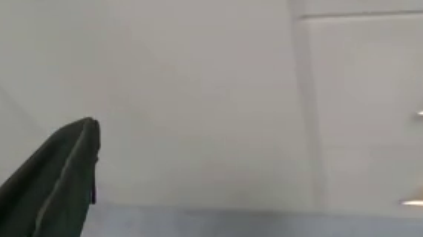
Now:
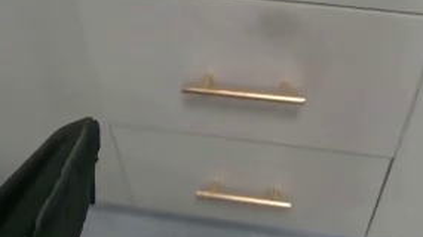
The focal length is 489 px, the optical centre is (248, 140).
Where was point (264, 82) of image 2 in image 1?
out of view
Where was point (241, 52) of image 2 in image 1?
out of view
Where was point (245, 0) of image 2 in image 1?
out of view
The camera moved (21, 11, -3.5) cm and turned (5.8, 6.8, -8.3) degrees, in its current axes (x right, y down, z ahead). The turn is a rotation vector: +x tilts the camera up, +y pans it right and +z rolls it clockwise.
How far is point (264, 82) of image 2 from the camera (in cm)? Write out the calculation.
In image 1: out of view, so can't triangulate
Estimated depth ≈ 59.1 cm
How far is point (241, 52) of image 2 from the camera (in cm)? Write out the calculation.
In image 1: out of view, so can't triangulate
Estimated depth ≈ 56.2 cm
